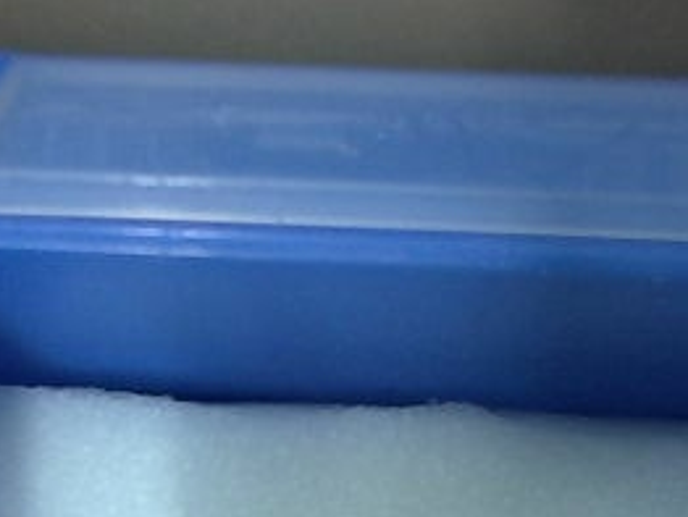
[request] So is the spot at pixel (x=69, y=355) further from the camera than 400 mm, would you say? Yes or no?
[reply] No.
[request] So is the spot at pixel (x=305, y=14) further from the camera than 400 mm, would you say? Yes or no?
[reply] No.
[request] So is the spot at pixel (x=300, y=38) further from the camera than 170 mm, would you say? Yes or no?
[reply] Yes.
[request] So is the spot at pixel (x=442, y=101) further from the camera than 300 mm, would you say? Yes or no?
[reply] No.
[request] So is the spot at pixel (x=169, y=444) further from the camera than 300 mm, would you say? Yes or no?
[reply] No.
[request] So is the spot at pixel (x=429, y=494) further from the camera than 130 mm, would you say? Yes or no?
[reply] Yes.
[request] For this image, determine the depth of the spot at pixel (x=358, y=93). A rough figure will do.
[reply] Around 182 mm.
